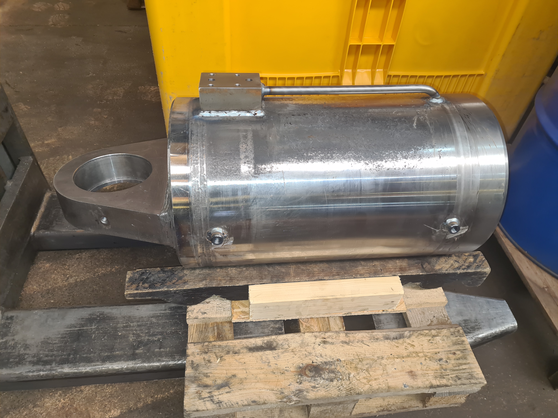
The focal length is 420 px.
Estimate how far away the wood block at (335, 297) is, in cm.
93.4
